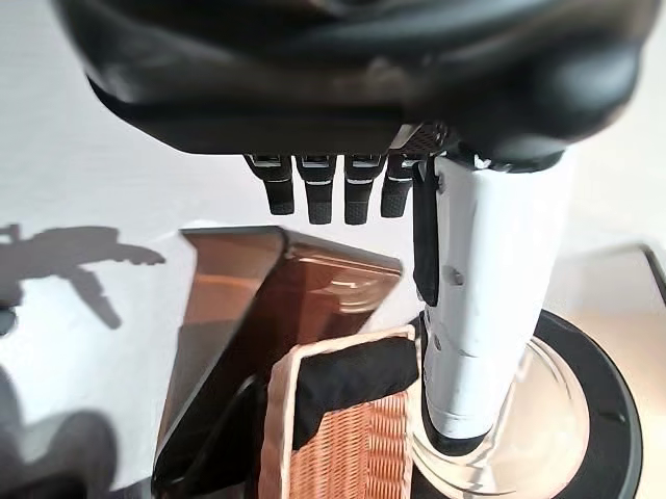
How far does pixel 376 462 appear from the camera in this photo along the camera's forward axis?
0.547 meters

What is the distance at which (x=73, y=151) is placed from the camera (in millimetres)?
502

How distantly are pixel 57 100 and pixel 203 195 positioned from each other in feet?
0.819

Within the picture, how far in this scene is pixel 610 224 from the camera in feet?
4.218

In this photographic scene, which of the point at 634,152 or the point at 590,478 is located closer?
the point at 590,478

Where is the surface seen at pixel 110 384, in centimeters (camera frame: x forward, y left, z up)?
(53.9, 37.4, -22.4)

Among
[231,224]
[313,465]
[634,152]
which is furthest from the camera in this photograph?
[634,152]

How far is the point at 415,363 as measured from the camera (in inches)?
16.59

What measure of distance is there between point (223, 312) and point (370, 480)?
1.328 feet

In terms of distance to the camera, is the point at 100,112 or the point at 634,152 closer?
the point at 100,112

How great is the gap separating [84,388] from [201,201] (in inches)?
14.02

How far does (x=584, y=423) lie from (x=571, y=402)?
0.104 ft

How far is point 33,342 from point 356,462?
0.507 m

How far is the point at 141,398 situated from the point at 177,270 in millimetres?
224

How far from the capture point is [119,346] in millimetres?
548

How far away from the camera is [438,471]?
1.825ft

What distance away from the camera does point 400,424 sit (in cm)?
54.5

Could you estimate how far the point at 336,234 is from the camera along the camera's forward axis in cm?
92.9

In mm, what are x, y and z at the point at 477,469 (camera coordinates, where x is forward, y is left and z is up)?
(530, -212, -355)

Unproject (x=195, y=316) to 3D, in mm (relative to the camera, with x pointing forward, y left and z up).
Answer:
(643, 283, -137)

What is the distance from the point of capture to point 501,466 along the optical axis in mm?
516

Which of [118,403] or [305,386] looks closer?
[305,386]

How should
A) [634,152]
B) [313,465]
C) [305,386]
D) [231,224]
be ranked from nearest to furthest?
1. [305,386]
2. [313,465]
3. [231,224]
4. [634,152]
